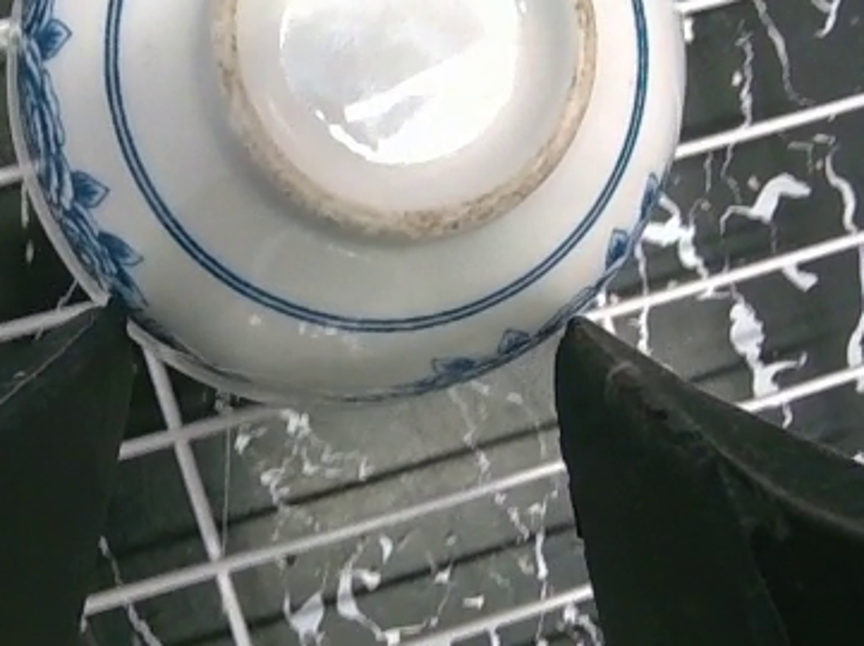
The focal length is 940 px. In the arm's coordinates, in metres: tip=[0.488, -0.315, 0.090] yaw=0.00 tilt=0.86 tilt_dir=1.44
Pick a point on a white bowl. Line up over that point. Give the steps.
White bowl: pixel (348, 56)
Spot straight below the gripper: (337, 336)
Error right in the image ~ -0.004 m
Error up in the image ~ 0.039 m
Image right, in the arm's axes = (cos(yaw), sin(yaw)) = (cos(0.00), sin(0.00)) = (1.000, 0.000)
Image up, in the arm's axes = (-sin(yaw), cos(yaw)) = (0.000, 1.000)
Move = error right * image right + error up * image up = -0.004 * (1.000, 0.000) + 0.039 * (0.000, 1.000) = (-0.004, 0.039) m
Goal = tip + move = (0.488, -0.315) + (-0.004, 0.039) = (0.484, -0.276) m
Distance to move = sqrt((-0.004)**2 + 0.039**2) = 0.039 m
Lined up before the move (within 0.02 m)? 0.039 >= 0.02, so no
